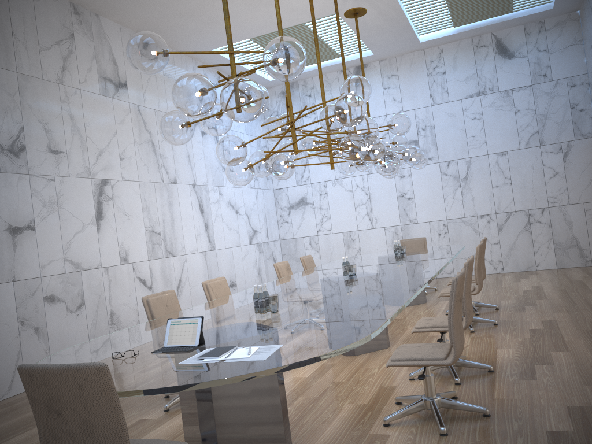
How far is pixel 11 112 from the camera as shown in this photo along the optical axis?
6.09m

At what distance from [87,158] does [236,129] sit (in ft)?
15.1

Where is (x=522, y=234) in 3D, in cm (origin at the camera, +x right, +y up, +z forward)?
(465, -26, 1054)

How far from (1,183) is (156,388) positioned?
15.7ft

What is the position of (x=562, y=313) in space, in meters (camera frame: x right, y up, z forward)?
(3.26, -1.12, 6.27)

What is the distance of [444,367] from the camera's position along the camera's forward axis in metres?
4.68

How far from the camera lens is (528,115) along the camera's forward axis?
34.2 feet

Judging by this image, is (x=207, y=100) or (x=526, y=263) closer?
(x=207, y=100)

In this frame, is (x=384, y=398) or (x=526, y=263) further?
(x=526, y=263)

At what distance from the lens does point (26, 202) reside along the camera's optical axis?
20.1 feet

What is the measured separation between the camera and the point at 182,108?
3201 mm

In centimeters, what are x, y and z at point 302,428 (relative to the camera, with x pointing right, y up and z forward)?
(4, -148, 369)

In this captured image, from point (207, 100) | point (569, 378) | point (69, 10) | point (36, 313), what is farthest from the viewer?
point (69, 10)

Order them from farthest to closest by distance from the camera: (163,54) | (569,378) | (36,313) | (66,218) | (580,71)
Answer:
(580,71) → (66,218) → (36,313) → (569,378) → (163,54)

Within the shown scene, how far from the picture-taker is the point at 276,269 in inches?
286

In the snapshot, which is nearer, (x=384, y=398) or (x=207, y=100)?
(x=207, y=100)

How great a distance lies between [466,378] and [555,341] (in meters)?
1.37

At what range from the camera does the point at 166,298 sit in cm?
491

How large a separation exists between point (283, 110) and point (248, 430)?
1028 centimetres

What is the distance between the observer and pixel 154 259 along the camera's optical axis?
8142mm

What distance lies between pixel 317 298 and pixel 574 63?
871 centimetres

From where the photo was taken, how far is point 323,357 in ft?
7.63

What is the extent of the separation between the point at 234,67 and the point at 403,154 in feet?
11.4
